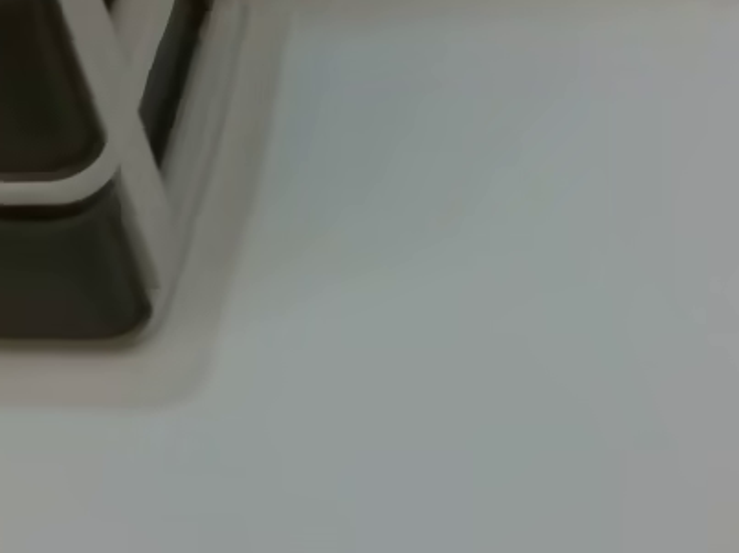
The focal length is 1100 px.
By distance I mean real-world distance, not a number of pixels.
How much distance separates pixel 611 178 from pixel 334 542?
0.219 metres

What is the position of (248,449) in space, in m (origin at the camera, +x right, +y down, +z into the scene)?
(-0.049, 0.070, 0.445)

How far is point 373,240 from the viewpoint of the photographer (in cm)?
50.7

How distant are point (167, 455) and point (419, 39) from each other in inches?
10.45

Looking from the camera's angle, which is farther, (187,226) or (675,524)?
(187,226)

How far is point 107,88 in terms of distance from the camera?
39.0cm

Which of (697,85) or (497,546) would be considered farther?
(697,85)

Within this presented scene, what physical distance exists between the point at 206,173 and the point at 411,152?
10.0 cm

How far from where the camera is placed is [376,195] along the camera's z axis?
524 millimetres

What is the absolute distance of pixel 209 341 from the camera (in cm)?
47.8

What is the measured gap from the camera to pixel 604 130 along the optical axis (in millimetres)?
540

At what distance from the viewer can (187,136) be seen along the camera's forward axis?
530 mm

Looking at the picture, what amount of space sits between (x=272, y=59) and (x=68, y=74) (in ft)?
0.749

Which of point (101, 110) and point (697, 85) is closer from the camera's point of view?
point (101, 110)

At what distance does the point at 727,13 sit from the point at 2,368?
0.400 metres

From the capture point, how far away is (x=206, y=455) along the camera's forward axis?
44.5 centimetres

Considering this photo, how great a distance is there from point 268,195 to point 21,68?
0.608 feet

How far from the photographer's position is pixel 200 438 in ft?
1.474

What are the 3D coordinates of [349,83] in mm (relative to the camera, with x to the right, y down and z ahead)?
(-10, -99, 570)

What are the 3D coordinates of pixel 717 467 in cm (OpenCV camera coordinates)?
(13.5, 7.4, 43.0)

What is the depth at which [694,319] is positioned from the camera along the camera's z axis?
472mm
